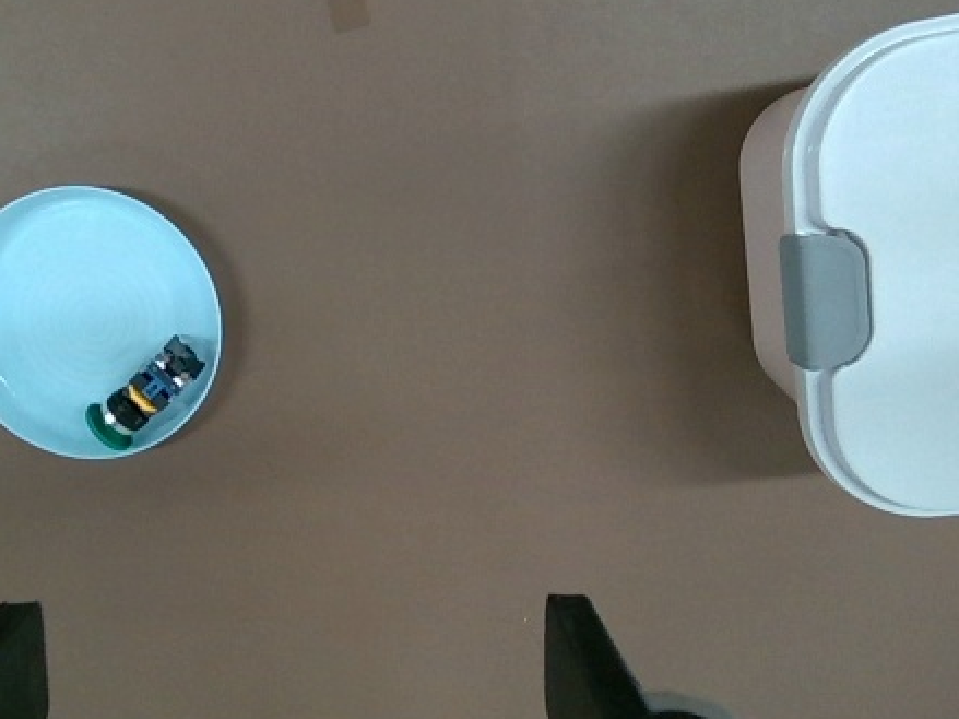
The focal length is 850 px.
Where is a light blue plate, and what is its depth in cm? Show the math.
Pixel: (73, 285)
Opposite edges: (86, 186), (86, 457)
Size in pixels = 457 - 186 = 271 px
Actual size ≈ 18.4 cm
Depth = focal length × actual size / size in pixels = 850 × 18.4 / 271 = 57.7 cm
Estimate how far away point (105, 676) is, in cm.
62.4
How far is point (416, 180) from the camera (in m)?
0.55
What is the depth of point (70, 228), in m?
0.56
